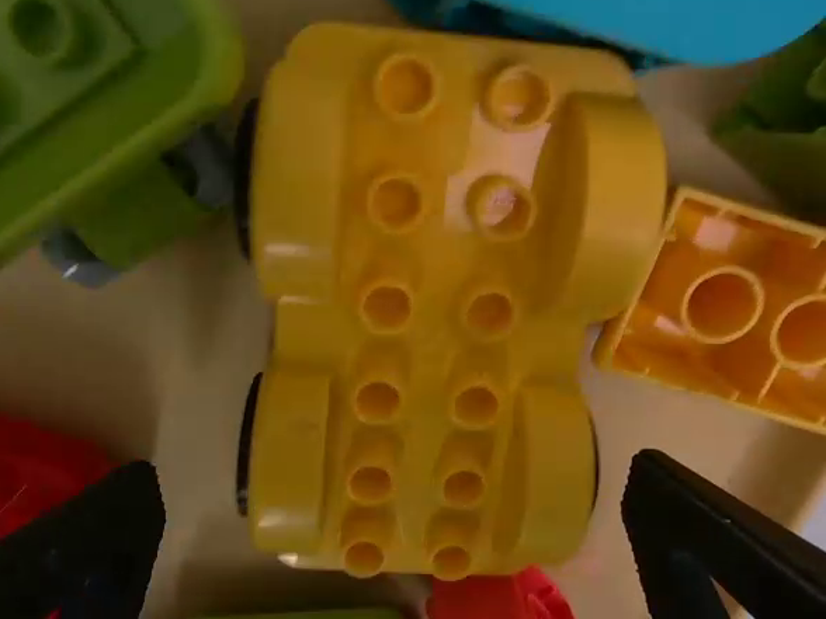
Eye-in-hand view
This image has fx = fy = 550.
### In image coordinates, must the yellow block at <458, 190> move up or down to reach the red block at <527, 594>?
Down.

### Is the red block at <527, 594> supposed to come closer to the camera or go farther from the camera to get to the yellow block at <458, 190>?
Closer.

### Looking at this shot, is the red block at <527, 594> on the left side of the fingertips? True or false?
False.

